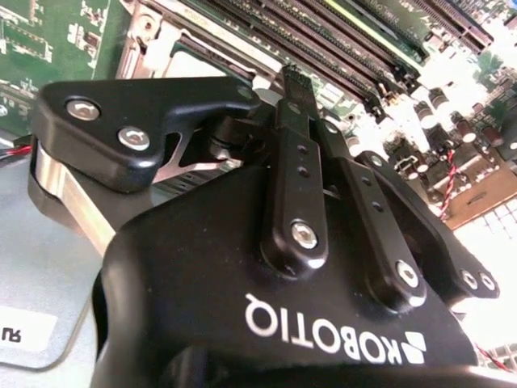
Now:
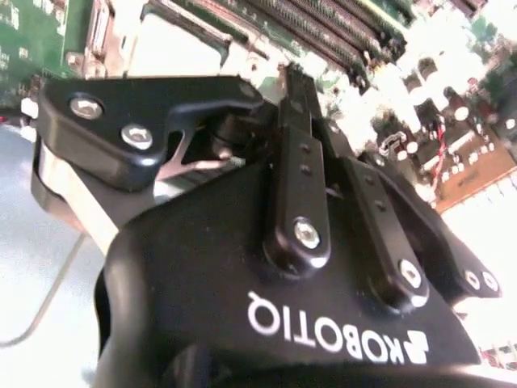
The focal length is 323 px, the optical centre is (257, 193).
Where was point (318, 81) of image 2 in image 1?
[334, 108]
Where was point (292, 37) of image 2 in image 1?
[311, 71]
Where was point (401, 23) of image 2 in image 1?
[416, 61]
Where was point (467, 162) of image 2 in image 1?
[474, 183]
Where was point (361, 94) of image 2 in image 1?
[377, 123]
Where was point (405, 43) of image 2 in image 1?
[418, 75]
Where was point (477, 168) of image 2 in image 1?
[485, 188]
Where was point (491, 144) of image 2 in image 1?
[497, 166]
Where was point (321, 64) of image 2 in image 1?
[338, 94]
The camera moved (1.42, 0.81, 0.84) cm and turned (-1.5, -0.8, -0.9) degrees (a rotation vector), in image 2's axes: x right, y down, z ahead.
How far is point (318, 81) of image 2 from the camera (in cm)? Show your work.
Same point in image 1: (334, 108)
Lens distortion: small
With the camera's turn undone = (334, 108) rotated by (1.5, 0.8, 0.9) degrees = (341, 100)
Parallax in x = 341 - 318 = 23 px
Pixels from centre = 341 - 257 = 84 px
Depth = (focal length * move right - pixels from centre * move ahead) / parallax = (323 * 1.42 - 84 * 0.84) / 23 = (458.66 - 70.56) / 23 = 388.1 / 23 = 16.9 cm
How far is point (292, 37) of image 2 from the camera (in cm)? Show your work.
Same point in image 1: (311, 71)
Lens distortion: small
With the camera's turn undone = (311, 71) rotated by (1.5, 0.8, 0.9) degrees = (318, 62)
Parallax in x = 318 - 292 = 26 px
Pixels from centre = 318 - 257 = 61 px
Depth = (focal length * move right - pixels from centre * move ahead) / parallax = (323 * 1.42 - 61 * 0.84) / 26 = (458.66 - 51.24) / 26 = 407.42 / 26 = 15.7 cm
